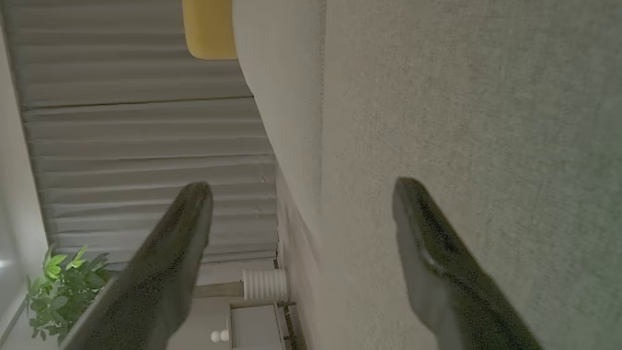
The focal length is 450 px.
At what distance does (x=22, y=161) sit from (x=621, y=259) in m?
4.237

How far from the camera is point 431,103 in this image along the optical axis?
0.192 m

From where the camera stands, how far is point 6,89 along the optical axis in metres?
3.347

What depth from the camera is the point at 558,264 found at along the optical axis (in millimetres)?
133

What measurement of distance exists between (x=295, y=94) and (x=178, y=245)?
0.603 meters

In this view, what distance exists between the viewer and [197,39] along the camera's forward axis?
9.054 ft

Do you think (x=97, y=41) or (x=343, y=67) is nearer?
(x=343, y=67)

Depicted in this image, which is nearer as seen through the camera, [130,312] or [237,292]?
[130,312]

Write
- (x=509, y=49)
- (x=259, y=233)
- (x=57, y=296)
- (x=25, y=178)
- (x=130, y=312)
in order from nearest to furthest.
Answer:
(x=130, y=312), (x=509, y=49), (x=57, y=296), (x=25, y=178), (x=259, y=233)

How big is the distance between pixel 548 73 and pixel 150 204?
13.806ft

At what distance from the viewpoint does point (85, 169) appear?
3821 mm

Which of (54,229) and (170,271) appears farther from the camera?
(54,229)

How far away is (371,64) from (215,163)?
3.865 meters

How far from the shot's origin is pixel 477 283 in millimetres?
77

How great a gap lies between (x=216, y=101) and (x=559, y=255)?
3.835 meters

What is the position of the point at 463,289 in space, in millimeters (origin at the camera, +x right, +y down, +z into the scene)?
(25, 19, 76)

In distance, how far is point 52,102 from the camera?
356.6cm

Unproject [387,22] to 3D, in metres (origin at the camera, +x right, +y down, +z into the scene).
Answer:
(0.039, -0.078, 0.230)

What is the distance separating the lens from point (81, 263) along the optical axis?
3.421 metres

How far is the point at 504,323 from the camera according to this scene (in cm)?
7.0

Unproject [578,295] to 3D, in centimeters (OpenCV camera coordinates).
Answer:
(7.4, 3.3, 12.8)

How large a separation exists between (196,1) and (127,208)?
2.142 meters

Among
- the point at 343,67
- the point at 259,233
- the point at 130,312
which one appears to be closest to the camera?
the point at 130,312
